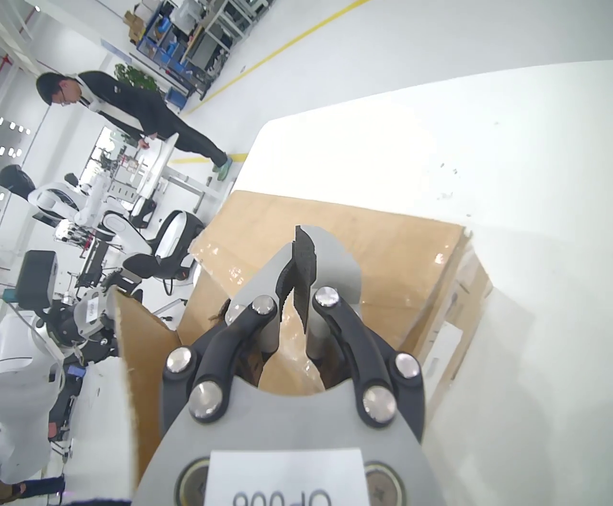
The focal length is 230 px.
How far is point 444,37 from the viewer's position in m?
1.093

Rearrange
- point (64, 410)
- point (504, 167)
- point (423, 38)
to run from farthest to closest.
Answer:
point (64, 410) → point (423, 38) → point (504, 167)

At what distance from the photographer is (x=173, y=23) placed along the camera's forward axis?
12.915 feet

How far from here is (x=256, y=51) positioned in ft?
10.433

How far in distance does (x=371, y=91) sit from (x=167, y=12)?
5.236m

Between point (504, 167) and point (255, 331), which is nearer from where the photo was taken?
point (255, 331)

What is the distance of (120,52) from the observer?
4.228 metres

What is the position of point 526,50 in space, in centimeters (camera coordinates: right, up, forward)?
(90.6, 78.2, 80.2)

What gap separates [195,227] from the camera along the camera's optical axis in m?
2.150

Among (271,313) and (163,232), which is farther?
(163,232)

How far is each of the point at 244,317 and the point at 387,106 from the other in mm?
450

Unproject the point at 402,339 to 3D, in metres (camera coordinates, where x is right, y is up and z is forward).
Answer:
(0.054, -0.051, 0.121)

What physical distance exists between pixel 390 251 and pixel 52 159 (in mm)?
6780

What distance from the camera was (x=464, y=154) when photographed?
0.282 meters

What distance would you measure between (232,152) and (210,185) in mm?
471

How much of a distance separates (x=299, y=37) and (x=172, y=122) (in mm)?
1603

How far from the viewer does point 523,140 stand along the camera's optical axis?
23.9 cm

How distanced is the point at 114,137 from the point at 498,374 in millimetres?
6330

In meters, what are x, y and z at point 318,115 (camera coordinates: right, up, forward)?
(0.041, 0.307, 0.543)

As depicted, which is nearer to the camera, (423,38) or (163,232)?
(423,38)

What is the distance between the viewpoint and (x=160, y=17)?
3.947 meters

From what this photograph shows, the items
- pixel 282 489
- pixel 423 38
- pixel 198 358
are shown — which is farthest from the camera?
pixel 423 38

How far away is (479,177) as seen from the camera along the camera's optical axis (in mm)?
263
